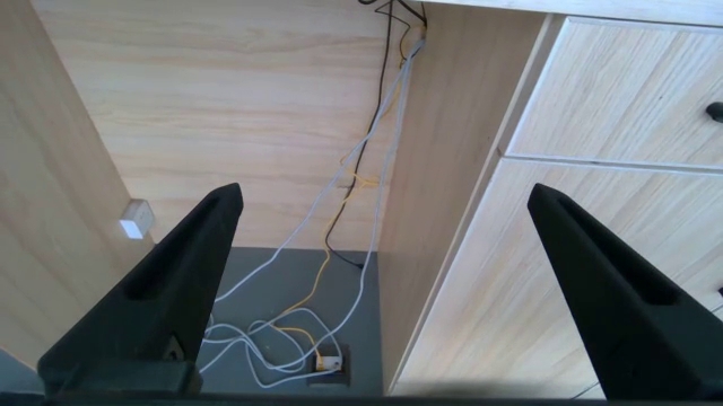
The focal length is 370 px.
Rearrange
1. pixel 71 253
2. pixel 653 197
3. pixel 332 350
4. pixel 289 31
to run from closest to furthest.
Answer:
pixel 653 197
pixel 289 31
pixel 71 253
pixel 332 350

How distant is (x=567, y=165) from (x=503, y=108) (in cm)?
7.6

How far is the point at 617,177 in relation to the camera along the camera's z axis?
1.150ft

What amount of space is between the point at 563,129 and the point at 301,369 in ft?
3.001

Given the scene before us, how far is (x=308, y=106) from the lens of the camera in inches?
34.27

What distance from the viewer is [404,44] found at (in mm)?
752

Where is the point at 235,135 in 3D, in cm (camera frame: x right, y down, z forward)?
(-30.8, -19.3, 93.3)

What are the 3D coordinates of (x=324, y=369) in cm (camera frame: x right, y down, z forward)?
(-9.7, 41.0, 101.6)

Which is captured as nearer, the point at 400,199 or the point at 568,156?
the point at 568,156

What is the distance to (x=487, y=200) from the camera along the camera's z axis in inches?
14.91

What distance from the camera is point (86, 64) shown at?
2.653ft

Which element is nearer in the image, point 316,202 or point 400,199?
point 400,199

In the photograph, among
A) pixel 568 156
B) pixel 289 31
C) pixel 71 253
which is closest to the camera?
pixel 568 156

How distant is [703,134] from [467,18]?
0.934 feet

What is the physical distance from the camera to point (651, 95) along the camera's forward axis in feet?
0.948

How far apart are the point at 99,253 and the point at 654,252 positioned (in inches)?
43.65

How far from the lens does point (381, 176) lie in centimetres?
101.1

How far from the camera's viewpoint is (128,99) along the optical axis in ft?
2.843

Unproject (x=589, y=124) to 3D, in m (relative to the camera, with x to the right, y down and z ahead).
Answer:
(0.183, -0.073, 0.307)

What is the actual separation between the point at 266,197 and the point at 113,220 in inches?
15.35

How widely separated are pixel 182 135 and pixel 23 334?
51.4 cm

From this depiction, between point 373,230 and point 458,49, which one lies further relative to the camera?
point 373,230

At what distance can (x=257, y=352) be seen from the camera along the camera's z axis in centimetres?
103.5
